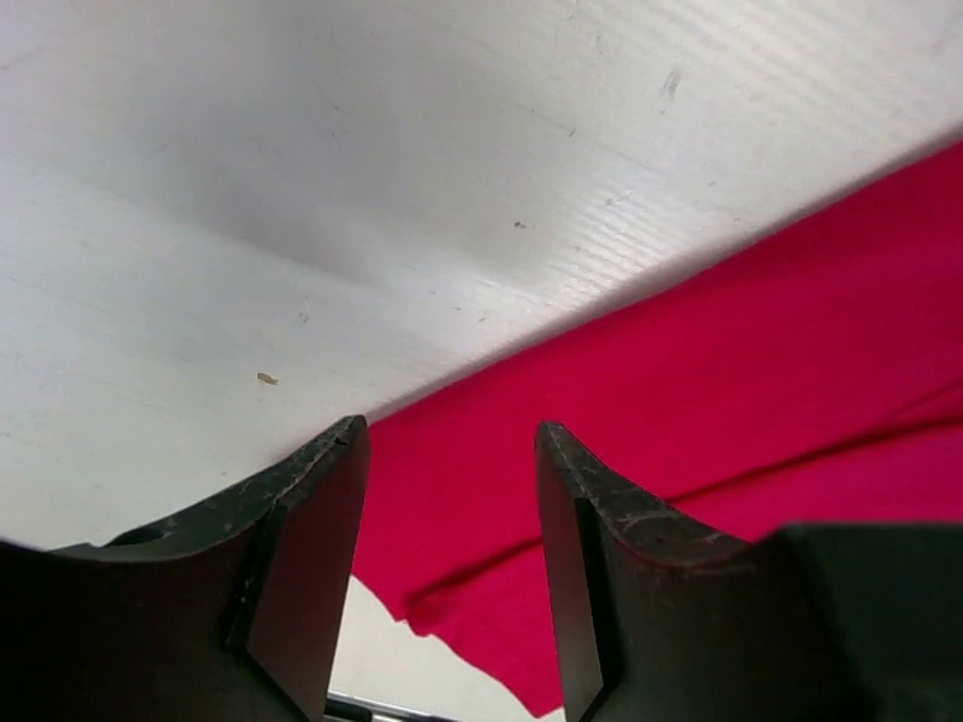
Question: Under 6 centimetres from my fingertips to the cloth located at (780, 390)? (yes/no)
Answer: no

